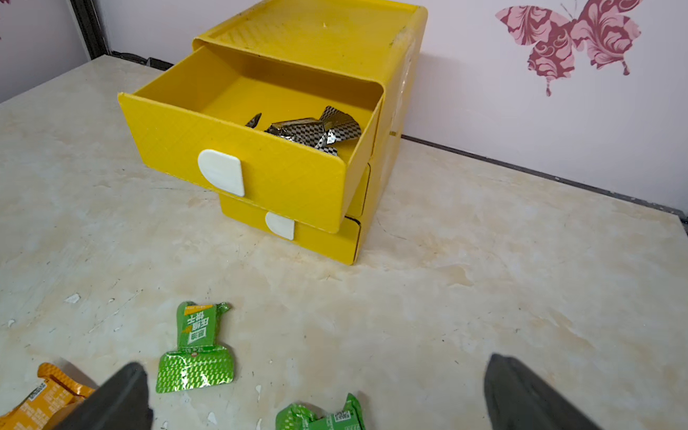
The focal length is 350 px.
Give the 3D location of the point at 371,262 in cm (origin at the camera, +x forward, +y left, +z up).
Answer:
(44.3, -3.0, -5.2)

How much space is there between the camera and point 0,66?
612 mm

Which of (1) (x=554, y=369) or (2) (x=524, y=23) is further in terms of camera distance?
(2) (x=524, y=23)

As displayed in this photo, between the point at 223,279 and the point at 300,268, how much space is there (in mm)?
89

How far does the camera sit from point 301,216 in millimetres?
267

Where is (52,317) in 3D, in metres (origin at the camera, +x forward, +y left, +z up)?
(0.355, 0.301, -0.097)

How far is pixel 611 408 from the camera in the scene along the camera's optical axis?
1.202 feet

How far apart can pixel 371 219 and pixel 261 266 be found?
0.15m

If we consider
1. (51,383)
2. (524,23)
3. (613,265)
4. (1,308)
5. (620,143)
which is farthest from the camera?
(620,143)

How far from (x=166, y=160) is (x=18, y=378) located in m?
0.24

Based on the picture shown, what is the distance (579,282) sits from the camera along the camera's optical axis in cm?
45.7

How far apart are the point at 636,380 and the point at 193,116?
0.47 m

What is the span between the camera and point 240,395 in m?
0.33

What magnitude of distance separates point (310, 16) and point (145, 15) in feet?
1.83

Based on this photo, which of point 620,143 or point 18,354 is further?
point 620,143

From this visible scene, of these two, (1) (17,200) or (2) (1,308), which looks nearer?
(2) (1,308)

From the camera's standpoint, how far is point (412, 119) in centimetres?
65.2

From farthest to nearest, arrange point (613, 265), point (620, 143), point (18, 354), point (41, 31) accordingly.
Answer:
point (41, 31), point (620, 143), point (613, 265), point (18, 354)

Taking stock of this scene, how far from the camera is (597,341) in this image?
1.339 ft

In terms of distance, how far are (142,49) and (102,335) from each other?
0.67m

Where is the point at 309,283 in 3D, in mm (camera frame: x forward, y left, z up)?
(415, 43, -71)

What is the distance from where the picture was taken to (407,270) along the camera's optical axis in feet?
1.45

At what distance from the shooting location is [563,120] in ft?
1.89
